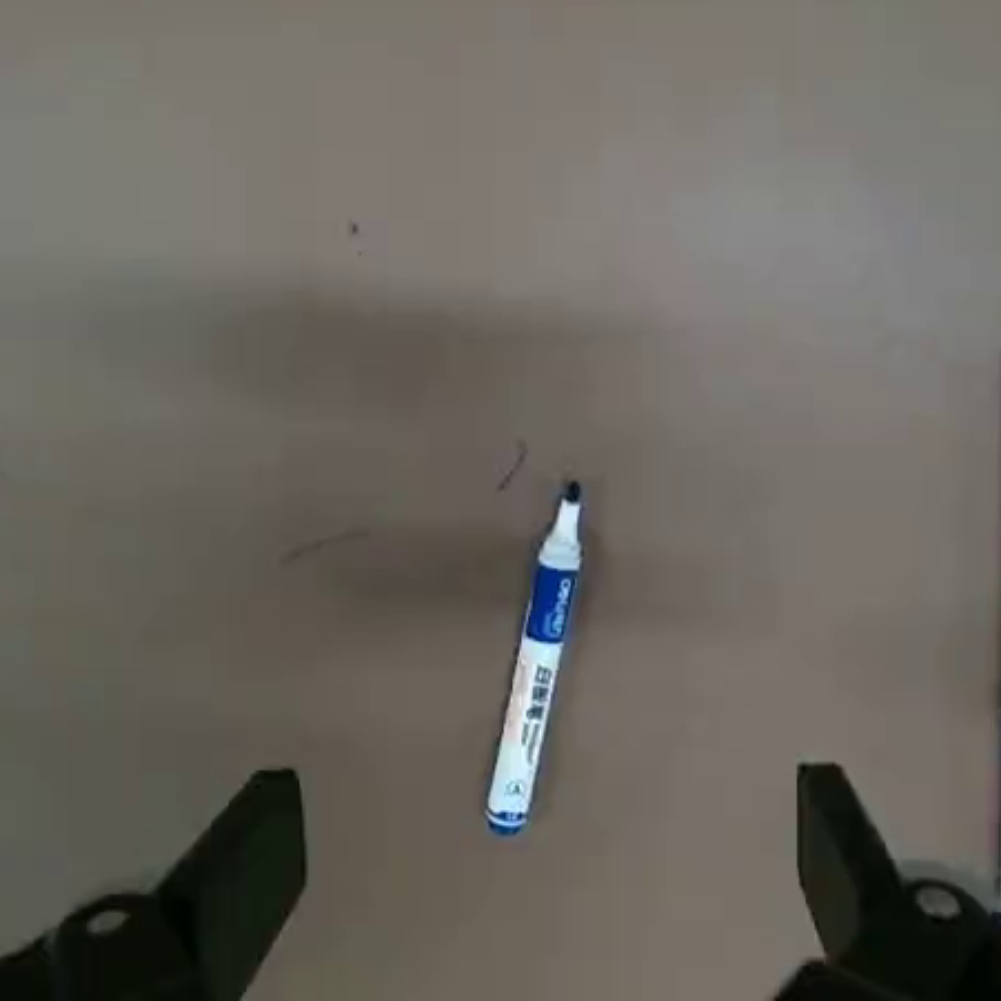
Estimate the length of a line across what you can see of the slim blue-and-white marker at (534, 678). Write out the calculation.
True span ≈ 13.6 cm
Edges: (502, 834), (576, 482)
Span in pixels = sqrt((576 - 502)^2 + (834 - 482)^2) = 360 px
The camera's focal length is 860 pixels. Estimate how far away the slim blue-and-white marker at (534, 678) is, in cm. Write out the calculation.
Distance = focal length * true span / span in pixels = 860 * 13.6 / 360 = 32.5 cm
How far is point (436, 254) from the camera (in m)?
0.292
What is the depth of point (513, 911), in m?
0.342
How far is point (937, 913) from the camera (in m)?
0.093
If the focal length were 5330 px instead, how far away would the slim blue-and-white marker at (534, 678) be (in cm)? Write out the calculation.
Distance = focal length * true span / span in pixels = 5330 * 13.6 / 360 = 201.4 cm
